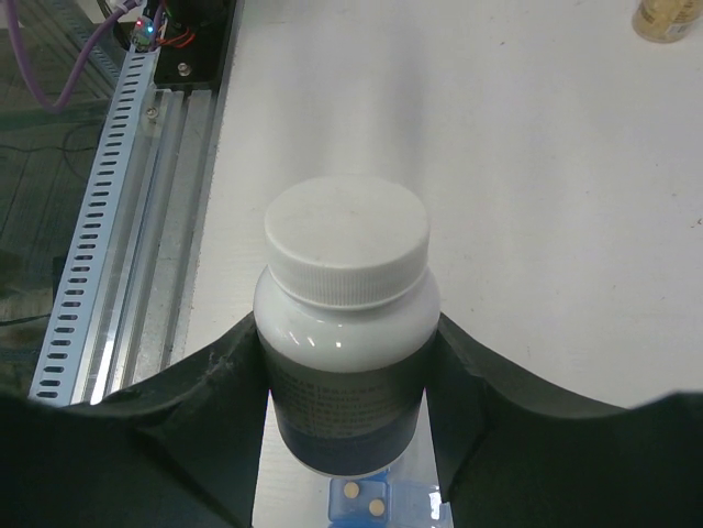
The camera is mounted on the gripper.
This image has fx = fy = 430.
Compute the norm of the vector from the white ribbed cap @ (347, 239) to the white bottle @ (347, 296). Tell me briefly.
As the crow flies, the white ribbed cap @ (347, 239) to the white bottle @ (347, 296) is 0.012 meters.

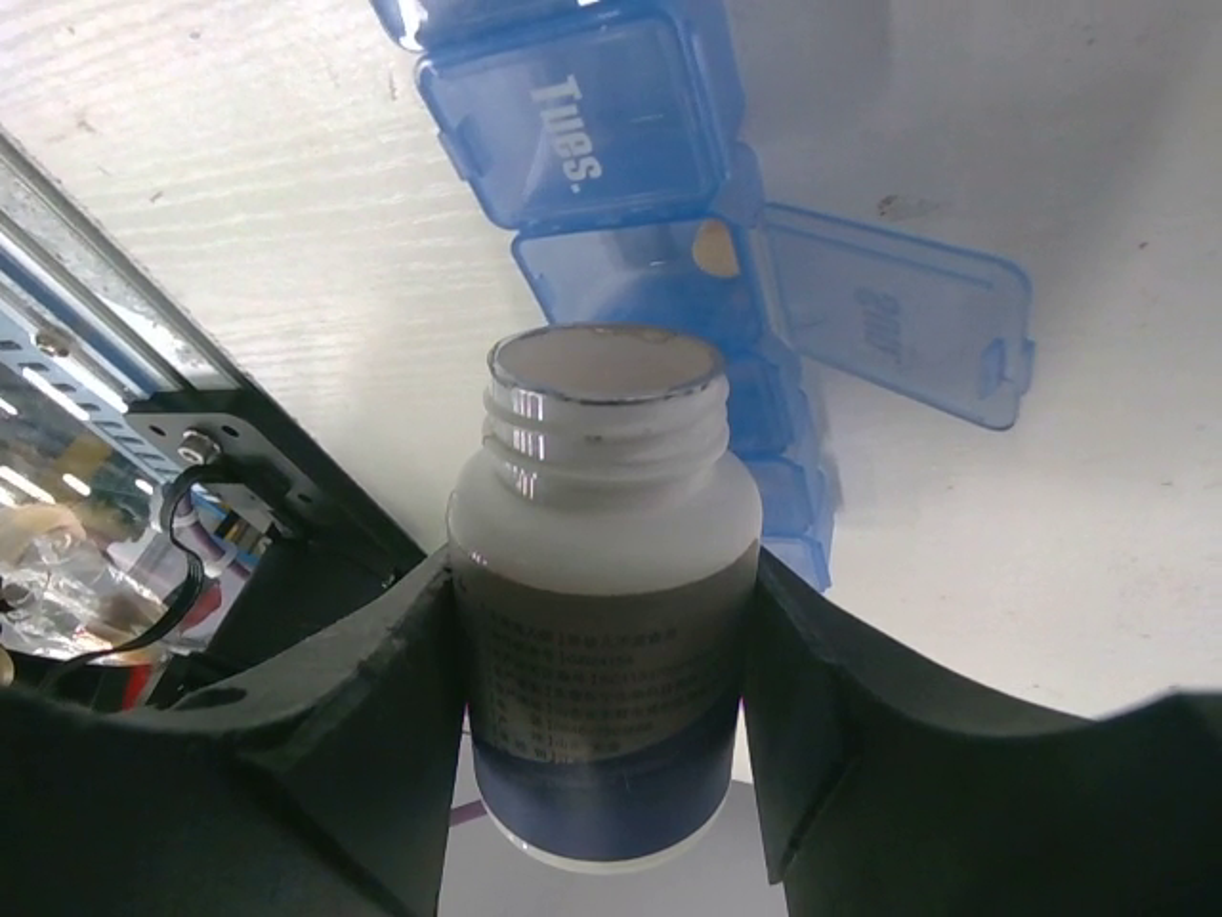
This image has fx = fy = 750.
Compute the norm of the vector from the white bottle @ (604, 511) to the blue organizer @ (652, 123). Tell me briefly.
As the crow flies, the white bottle @ (604, 511) to the blue organizer @ (652, 123) is 0.052 meters.

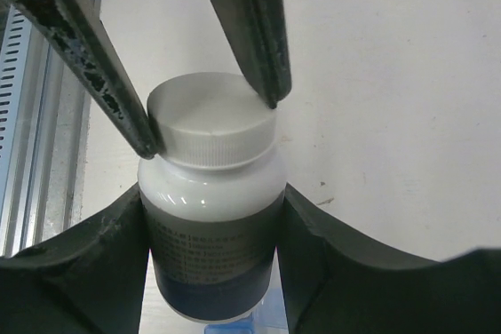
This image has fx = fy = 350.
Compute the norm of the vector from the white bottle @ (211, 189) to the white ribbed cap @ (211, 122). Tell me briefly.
As the crow flies, the white bottle @ (211, 189) to the white ribbed cap @ (211, 122) is 0.019 meters.

